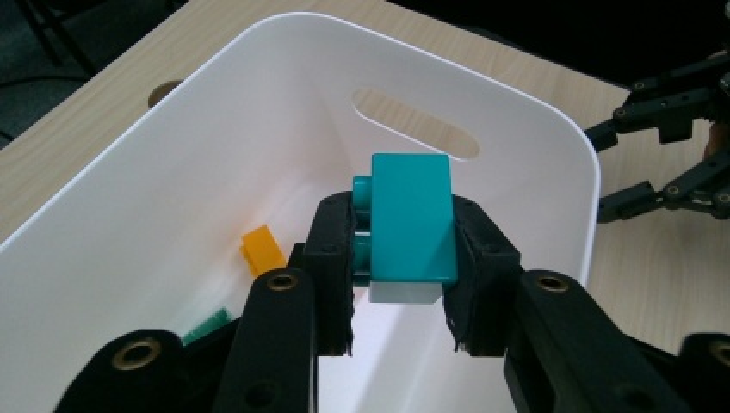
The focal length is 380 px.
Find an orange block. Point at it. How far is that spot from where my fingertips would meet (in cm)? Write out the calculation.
Where the fingertips would meet: at (396, 231), depth ≈ 11.4 cm
Orange block: at (259, 248), depth ≈ 24.8 cm
Ahead = object depth − fingertip depth = 24.8 − 11.4 = 13.4 cm
Right of the fingertips ≈ -8.0 cm
Down from the fingertips ≈ 2.0 cm
Straight-line distance = √(ahead² + right² + down²) = √(13.4² + (-8.0)² + 2.0²) = 15.7 cm
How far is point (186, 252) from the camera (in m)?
0.223
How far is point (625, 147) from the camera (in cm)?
37.0
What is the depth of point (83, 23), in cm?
131.4
